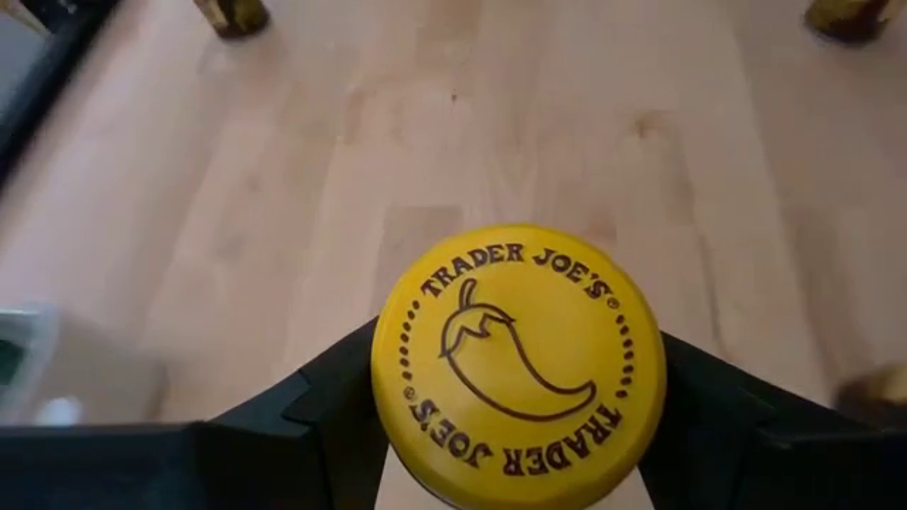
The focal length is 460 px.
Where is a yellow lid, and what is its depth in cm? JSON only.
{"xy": [517, 354], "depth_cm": 7.5}
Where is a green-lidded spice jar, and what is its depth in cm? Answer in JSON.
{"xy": [860, 23], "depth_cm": 30.2}
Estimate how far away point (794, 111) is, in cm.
29.4
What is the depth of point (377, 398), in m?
0.077
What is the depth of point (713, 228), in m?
0.265
